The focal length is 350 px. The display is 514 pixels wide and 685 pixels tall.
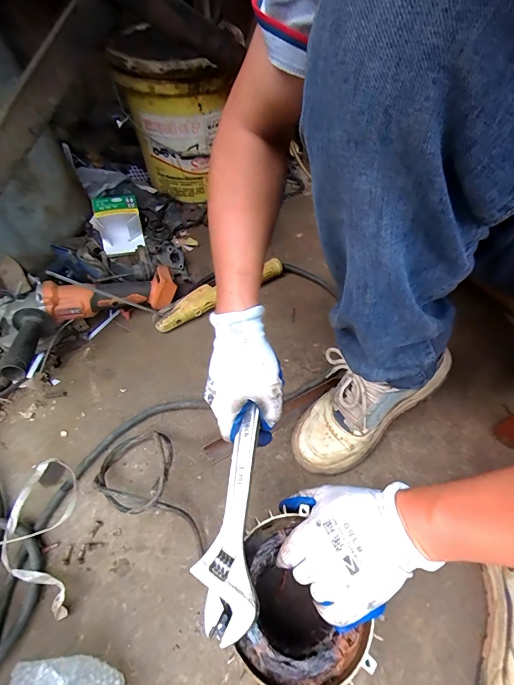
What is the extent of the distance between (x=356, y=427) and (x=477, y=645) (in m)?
0.268

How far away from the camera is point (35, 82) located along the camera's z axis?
14.97 inches

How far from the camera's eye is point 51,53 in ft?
1.223

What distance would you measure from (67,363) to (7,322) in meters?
0.110

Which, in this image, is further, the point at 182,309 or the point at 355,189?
the point at 182,309

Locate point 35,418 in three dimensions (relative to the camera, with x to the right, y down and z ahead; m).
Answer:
(-0.345, 0.118, 0.547)

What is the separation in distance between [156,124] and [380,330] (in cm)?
60.1

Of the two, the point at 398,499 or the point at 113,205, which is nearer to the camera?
the point at 398,499

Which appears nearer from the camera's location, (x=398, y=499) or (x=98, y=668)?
(x=398, y=499)

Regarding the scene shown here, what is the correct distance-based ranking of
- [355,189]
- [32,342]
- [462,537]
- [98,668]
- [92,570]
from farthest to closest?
[32,342] > [92,570] > [98,668] > [462,537] > [355,189]

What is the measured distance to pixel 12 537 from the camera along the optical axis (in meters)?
0.430

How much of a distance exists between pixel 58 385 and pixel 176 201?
470 millimetres

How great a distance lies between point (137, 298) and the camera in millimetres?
645

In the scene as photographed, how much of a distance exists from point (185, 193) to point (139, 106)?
0.195 metres

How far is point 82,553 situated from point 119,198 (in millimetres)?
601

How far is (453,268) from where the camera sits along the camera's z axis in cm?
23.4

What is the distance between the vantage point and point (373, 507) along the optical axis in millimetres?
321

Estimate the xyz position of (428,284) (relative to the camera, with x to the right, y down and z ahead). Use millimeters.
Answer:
(126, -43, 258)

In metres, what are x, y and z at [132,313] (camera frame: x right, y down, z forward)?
(-0.239, -0.055, 0.675)

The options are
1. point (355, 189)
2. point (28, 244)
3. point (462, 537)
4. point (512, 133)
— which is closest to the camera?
point (512, 133)

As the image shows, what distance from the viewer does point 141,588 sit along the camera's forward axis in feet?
1.415

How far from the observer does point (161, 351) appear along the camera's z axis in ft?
2.129

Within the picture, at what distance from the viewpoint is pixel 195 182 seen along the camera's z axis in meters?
0.777
